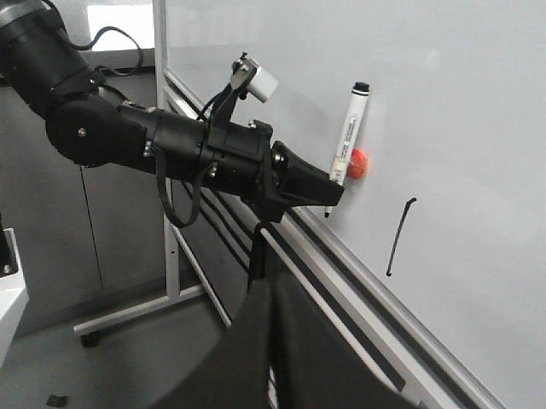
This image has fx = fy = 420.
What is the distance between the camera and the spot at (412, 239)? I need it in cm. 36.6 cm
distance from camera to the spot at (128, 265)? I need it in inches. 47.4 in
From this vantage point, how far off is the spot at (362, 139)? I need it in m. 0.395 m
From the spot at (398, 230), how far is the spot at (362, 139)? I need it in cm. 9.1 cm
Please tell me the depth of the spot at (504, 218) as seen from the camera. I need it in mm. 289 mm
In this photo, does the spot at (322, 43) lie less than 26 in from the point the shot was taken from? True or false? True
